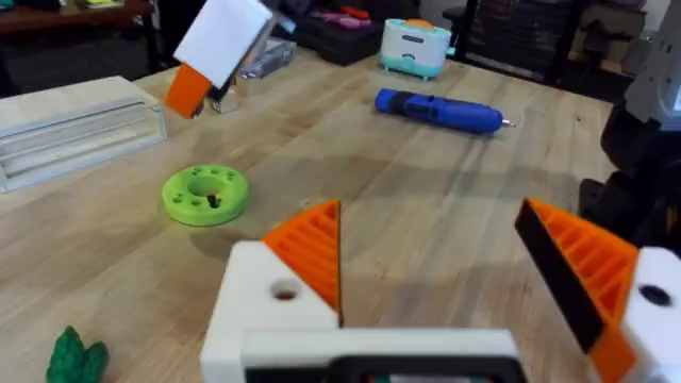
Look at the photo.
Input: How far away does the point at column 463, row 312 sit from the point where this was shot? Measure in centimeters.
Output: Somewhere near 34.6cm.
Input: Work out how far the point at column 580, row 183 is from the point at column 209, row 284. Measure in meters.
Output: roughly 0.493m
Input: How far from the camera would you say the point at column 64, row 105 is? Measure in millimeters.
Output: About 453mm from the camera.
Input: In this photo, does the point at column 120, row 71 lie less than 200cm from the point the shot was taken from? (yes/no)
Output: No
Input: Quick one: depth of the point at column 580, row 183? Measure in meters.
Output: I'd say 0.530m.
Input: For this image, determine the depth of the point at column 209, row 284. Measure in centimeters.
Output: It's 34.1cm away.
